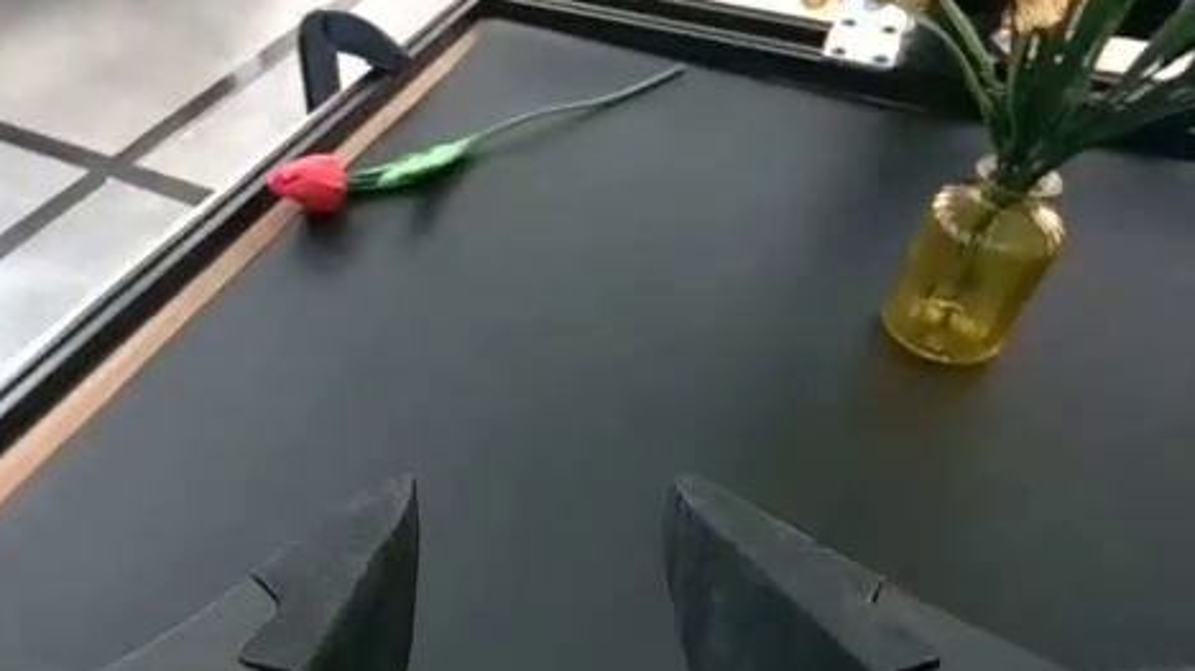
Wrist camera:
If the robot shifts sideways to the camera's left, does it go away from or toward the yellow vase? Away from.
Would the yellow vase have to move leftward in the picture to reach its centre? Yes.
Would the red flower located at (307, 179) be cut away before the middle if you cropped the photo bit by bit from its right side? No.
